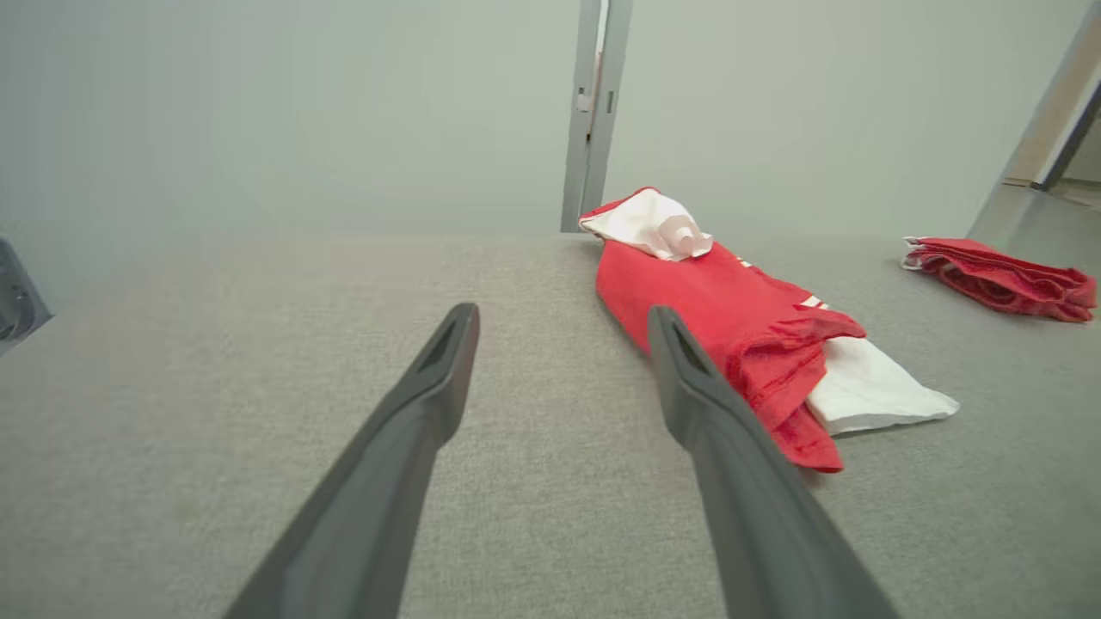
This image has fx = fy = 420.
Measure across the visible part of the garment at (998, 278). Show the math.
Real size ~ 5.5 cm
Edges: (990, 306), (1005, 255)
Size in the image = sqrt((1005 - 990)**2 + (306 - 255)**2) = 53 px
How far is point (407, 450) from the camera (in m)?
0.069
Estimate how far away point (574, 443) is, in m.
0.237
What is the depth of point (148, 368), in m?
0.262
